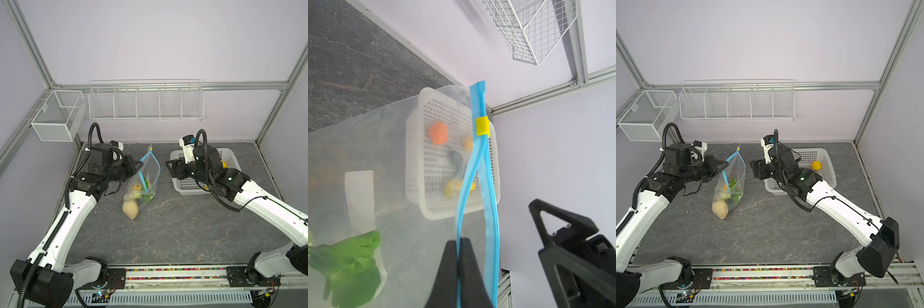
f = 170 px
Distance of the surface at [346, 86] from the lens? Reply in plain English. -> The depth is 337 millimeters.
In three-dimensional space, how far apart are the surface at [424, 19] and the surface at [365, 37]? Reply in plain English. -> 161 millimeters
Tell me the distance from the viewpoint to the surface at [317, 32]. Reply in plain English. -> Roughly 309 millimeters from the viewpoint.
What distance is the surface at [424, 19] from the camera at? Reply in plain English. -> Looks like 452 millimeters.
